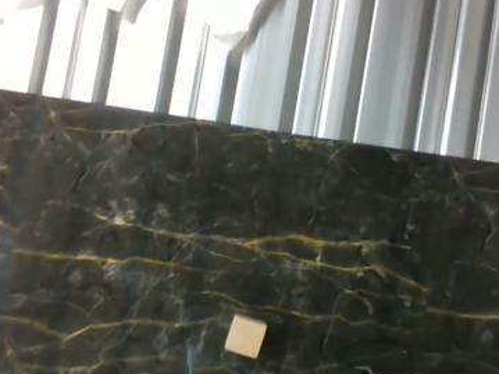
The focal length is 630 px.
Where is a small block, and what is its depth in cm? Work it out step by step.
Pixel: (243, 341)
Edge pixels: (240, 353), (251, 319)
Span in the image = √((251 - 240)² + (353 - 319)²) = 36 px
True span ≈ 2.1 cm
Depth = focal length · true span / span in the image = 630 · 2.1 / 36 = 36.8 cm
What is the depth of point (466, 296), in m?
0.394
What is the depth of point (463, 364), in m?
0.391
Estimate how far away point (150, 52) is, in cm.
40.1
